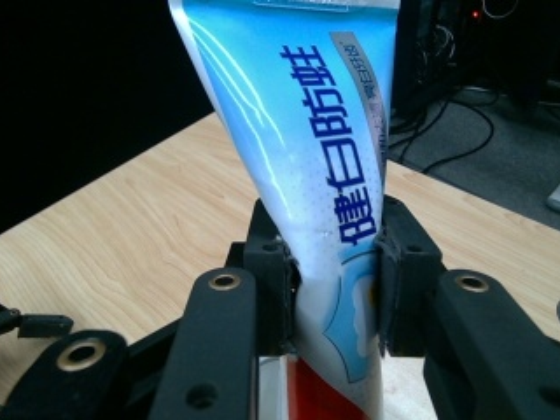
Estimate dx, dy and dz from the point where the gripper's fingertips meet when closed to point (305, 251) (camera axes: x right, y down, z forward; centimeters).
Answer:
(-0.8, 0.2, -3.1)

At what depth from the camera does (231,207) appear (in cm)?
45.3

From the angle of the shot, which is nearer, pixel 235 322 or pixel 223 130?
pixel 235 322

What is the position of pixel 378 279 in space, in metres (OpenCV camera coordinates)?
(0.022, 0.016, 0.086)

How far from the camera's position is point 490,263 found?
0.351 m

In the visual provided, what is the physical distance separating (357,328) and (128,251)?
38.7 centimetres

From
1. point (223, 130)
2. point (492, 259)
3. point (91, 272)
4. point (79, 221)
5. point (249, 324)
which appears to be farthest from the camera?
point (223, 130)

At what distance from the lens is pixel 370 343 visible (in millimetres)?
86

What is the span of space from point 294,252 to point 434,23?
6.041ft

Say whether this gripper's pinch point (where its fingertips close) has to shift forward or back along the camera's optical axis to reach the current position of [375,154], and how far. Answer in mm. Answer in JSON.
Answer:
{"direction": "back", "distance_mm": 28}

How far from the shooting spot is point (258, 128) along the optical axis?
0.257 ft

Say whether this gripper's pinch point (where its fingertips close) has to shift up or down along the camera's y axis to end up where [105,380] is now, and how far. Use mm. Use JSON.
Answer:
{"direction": "down", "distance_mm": 18}

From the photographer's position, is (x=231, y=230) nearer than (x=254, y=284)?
No

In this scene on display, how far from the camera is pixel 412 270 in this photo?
75 mm

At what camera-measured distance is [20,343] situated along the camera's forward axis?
35.9cm

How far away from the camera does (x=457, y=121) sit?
1640 mm

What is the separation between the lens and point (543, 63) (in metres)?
1.257

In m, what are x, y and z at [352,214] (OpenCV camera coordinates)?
(0.016, 0.001, 0.082)

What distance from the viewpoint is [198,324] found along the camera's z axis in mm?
62

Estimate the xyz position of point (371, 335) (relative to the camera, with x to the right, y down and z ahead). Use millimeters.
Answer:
(21, 29, 86)

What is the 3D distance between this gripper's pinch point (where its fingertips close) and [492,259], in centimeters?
31.0

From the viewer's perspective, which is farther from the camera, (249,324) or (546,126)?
(546,126)

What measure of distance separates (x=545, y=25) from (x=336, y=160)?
5.082 feet

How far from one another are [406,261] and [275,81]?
0.045 meters

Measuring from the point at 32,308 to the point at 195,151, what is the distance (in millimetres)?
273

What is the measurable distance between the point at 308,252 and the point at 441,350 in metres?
0.032

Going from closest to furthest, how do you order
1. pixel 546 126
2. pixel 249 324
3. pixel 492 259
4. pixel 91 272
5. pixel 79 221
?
pixel 249 324 → pixel 492 259 → pixel 91 272 → pixel 79 221 → pixel 546 126
